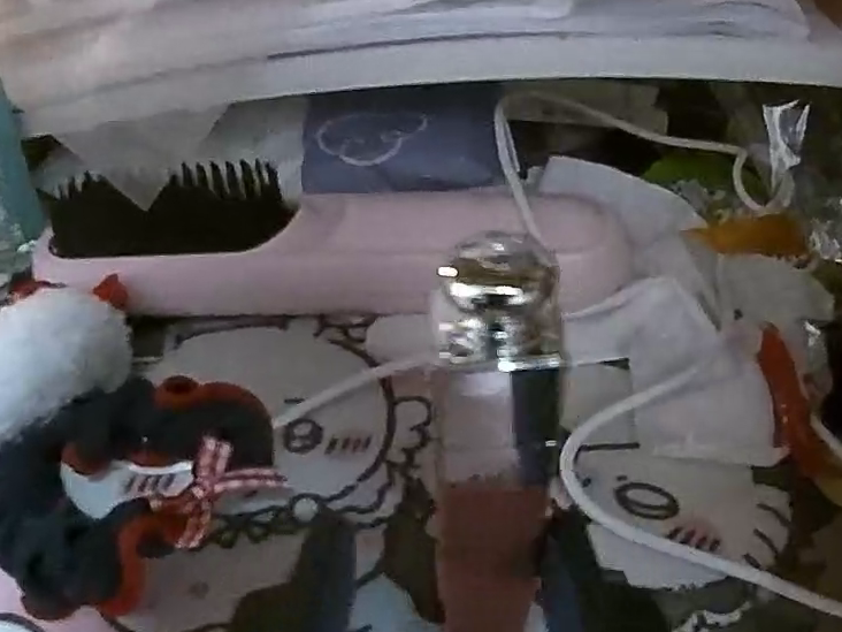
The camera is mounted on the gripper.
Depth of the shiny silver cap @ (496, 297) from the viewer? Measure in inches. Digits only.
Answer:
3.4
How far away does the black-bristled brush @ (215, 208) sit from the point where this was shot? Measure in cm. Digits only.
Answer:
20.2
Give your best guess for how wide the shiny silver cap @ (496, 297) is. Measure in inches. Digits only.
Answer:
0.6
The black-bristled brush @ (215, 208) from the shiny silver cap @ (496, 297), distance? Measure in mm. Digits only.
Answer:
144
